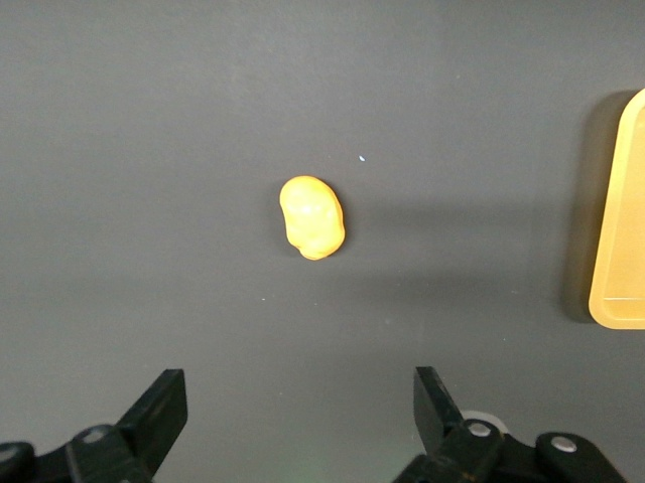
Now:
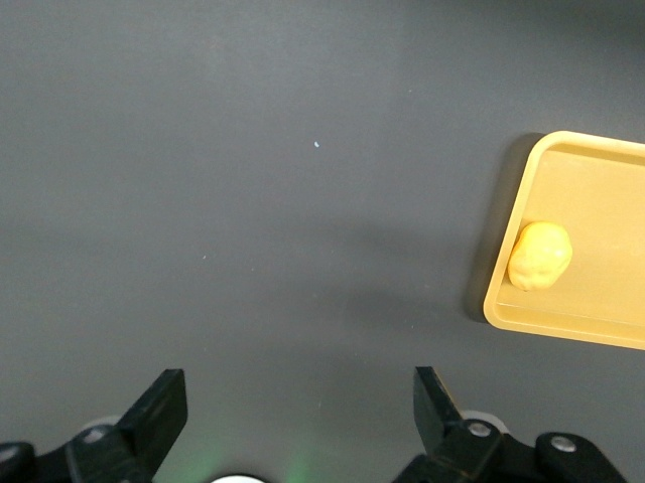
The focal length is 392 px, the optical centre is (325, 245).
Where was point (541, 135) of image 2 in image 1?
[633, 92]
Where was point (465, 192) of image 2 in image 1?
[543, 178]
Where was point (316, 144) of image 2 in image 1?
[362, 158]
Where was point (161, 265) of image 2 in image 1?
[222, 314]
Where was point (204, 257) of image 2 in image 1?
[263, 299]
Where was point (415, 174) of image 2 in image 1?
[480, 168]
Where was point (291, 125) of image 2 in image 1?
[331, 143]
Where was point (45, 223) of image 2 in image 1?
[104, 291]
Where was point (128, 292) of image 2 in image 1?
[194, 346]
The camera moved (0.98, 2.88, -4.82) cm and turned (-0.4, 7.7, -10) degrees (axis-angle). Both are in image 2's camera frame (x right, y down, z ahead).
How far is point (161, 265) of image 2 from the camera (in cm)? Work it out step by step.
In image 1: (222, 314)
Lens distortion: small
Without the rotation = (222, 314) rotated by (0.4, -7.7, 10) degrees = (153, 290)
Shift in y = 290 - 265 = 25 px
Pixels from centre = 290 - 245 = 45 px
Depth = (focal length × move down - pixels from centre × move ahead) / shift = (392 × 2.88 - 45 × (-4.82)) / 25 = (1128.96 - (-216.9)) / 25 = 1345.86 / 25 = 53.8 cm
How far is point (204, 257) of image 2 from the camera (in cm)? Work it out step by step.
In image 1: (263, 299)
Lens distortion: small
Without the rotation = (263, 299) rotated by (0.4, -7.7, 10) degrees = (199, 281)
Shift in y = 281 - 257 = 24 px
Pixels from centre = 281 - 245 = 36 px
Depth = (focal length × move down - pixels from centre × move ahead) / shift = (392 × 2.88 - 36 × (-4.82)) / 24 = (1128.96 - (-173.52)) / 24 = 1302.48 / 24 = 54.3 cm
